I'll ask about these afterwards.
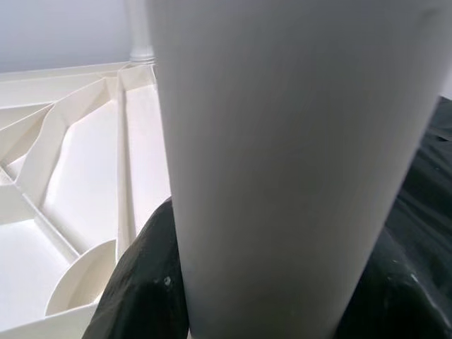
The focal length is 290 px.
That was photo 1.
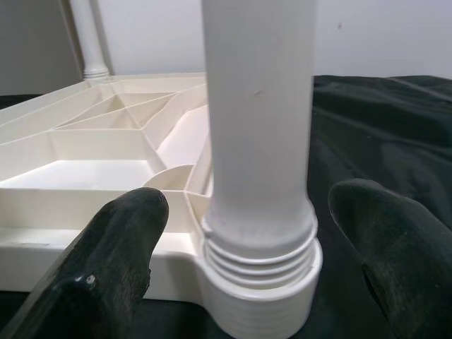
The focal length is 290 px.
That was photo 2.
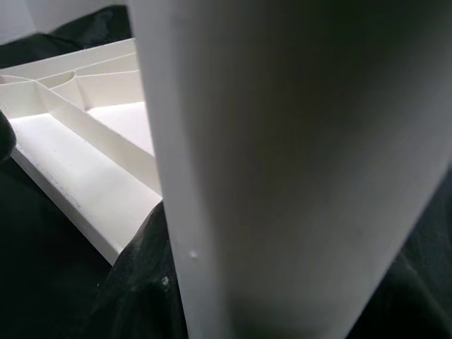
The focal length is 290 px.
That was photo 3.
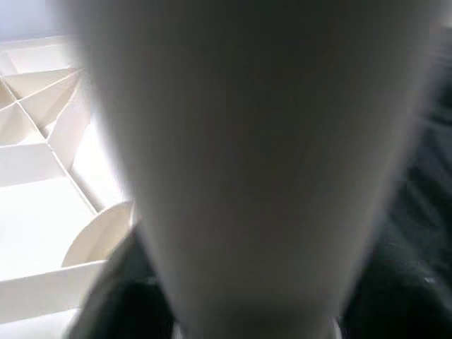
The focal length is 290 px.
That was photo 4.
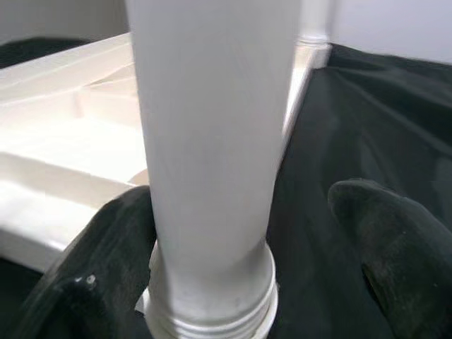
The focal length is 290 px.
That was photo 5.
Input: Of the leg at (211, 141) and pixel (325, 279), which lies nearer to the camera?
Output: the leg at (211, 141)
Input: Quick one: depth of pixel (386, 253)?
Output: 70 mm
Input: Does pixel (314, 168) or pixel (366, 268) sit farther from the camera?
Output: pixel (314, 168)
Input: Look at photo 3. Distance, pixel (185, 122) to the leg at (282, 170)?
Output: 24 mm
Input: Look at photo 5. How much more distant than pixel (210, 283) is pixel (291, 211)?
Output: 108 mm
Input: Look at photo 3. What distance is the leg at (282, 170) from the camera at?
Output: 54 mm
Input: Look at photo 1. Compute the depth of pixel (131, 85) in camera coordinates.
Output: 363 mm
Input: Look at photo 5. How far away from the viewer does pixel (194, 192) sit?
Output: 68 mm
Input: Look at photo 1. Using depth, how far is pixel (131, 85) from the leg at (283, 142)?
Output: 351 mm
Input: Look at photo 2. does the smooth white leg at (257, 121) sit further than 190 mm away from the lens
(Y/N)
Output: N
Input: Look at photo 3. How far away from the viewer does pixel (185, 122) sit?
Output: 63 mm
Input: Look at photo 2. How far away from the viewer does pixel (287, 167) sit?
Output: 100 mm
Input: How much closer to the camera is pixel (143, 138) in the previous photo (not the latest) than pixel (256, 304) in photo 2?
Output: 59 mm
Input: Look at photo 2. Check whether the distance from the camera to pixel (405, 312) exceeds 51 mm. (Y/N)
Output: Y
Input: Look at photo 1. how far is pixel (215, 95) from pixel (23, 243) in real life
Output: 158 mm
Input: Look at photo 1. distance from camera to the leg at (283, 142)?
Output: 52 mm
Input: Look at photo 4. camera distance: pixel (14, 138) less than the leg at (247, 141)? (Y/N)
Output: N
